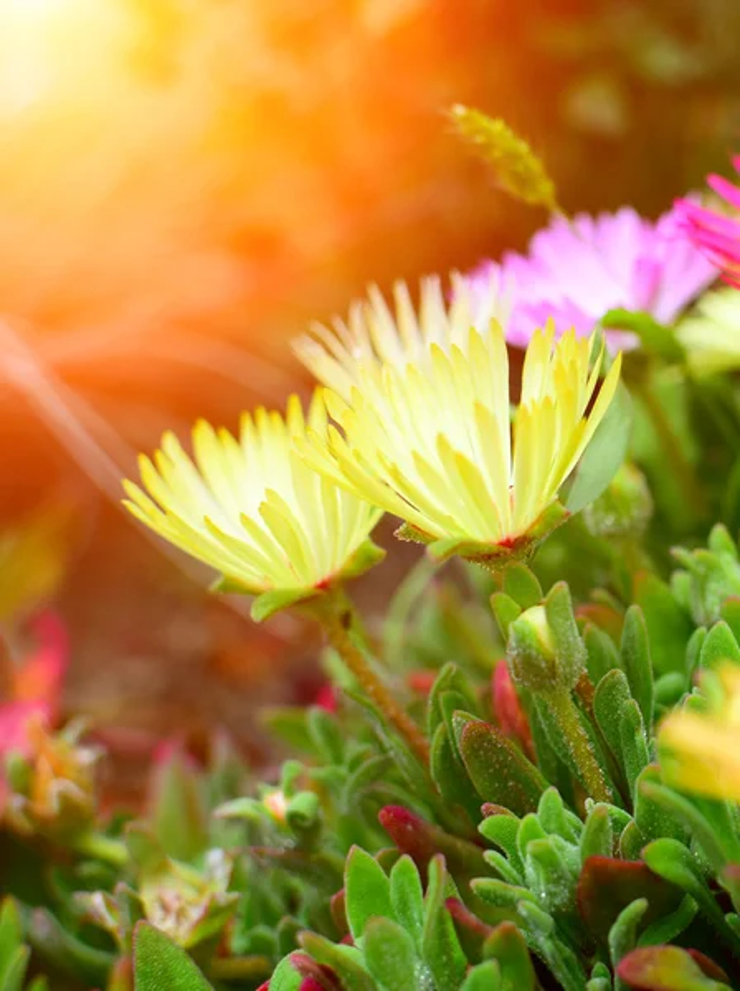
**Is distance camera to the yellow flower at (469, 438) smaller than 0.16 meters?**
no

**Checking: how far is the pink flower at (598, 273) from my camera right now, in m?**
The pink flower at (598, 273) sits about 0.299 meters away.

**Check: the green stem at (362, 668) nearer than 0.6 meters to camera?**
yes

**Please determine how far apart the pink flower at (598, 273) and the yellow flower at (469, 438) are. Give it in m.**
Somewhere around 0.086 meters.

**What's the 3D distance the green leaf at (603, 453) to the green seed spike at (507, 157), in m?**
Roughly 0.046 meters in a straight line.

